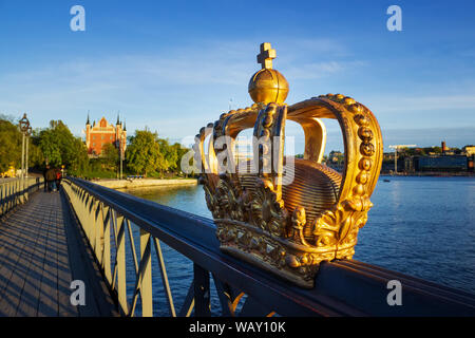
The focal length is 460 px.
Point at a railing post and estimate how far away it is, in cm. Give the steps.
Location: (121, 264)
Edge pixels: (114, 210), (124, 314)
Size in the image = sqrt((124 - 114)^2 + (314 - 210)^2) = 104 px
Actual size ≈ 95.0 cm
Depth = focal length * actual size / size in the image = 460 * 95.0 / 104 = 420.2 cm
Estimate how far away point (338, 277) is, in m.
3.449
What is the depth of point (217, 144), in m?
3.625
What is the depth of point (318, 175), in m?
3.500
